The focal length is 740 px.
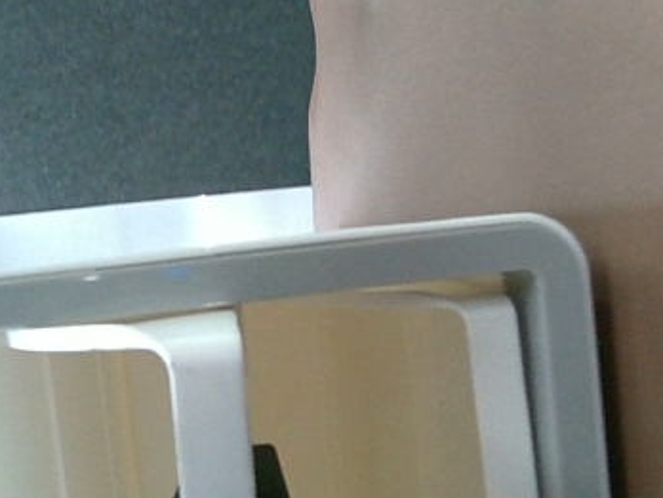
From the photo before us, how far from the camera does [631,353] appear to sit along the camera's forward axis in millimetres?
169

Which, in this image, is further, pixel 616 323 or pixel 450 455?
pixel 450 455

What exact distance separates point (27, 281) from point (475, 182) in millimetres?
153

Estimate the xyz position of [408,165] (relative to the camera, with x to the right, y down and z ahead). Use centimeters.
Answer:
(3.3, -3.7, 32.6)

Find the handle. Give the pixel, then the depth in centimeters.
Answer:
[212,476], 12.4 centimeters

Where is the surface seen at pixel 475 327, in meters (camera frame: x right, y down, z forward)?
(0.033, 0.018, 0.175)

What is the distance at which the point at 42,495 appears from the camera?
188mm

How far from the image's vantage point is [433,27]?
278 millimetres

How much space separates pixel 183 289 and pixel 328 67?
0.35 metres

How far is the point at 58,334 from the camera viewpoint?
0.15m

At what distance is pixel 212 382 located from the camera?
12.6 cm

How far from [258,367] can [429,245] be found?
3.15 inches

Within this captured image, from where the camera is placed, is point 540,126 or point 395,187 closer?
point 540,126

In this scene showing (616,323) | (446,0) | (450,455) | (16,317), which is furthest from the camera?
(446,0)

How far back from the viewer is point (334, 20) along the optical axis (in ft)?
1.49

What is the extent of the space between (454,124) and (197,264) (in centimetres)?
14.0

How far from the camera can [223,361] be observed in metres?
0.13

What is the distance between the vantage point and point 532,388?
177mm
